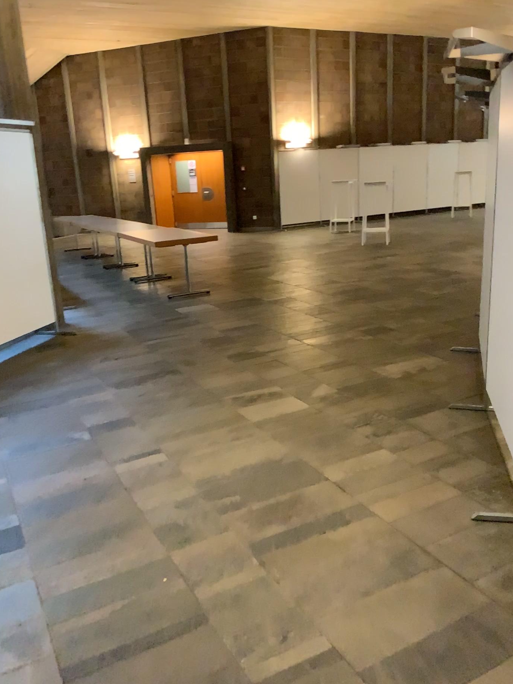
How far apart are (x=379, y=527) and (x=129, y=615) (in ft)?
3.55

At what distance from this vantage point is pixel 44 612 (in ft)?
7.10

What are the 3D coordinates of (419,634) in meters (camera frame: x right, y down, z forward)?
(0.54, 0.97, 1.99)

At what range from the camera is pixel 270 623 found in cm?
207

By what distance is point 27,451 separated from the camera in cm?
344

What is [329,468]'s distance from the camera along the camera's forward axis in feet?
10.1

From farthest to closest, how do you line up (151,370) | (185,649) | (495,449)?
(151,370) → (495,449) → (185,649)

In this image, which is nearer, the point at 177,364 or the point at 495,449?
the point at 495,449

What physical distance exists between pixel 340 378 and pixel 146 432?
1.49m

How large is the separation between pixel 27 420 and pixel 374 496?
2.31 metres

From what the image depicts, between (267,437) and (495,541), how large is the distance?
142 centimetres

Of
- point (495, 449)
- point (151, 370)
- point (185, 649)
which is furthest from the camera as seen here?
point (151, 370)

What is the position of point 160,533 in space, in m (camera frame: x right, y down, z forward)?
(-0.42, 0.83, 2.61)

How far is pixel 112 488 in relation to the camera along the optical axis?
9.86 ft

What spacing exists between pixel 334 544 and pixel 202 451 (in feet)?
3.62

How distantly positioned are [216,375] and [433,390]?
5.20 ft

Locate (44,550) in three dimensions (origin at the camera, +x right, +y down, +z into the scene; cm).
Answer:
(-89, 88, 253)

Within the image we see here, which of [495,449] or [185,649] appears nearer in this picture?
[185,649]

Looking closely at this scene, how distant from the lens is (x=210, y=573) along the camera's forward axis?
234 cm

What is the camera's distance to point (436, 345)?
4.90 metres

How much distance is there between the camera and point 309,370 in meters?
4.56

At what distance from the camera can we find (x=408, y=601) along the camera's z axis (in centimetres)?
214
